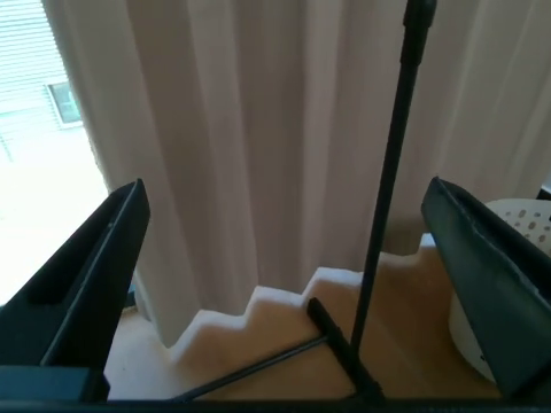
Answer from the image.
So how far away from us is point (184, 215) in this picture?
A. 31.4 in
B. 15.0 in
A
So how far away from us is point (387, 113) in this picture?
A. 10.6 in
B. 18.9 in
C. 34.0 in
C
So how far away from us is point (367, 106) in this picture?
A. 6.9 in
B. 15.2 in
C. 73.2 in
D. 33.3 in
D
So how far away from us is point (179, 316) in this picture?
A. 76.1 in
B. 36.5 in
B
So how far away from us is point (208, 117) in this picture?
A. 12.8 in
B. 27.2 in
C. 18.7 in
B
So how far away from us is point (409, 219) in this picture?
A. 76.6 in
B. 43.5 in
B
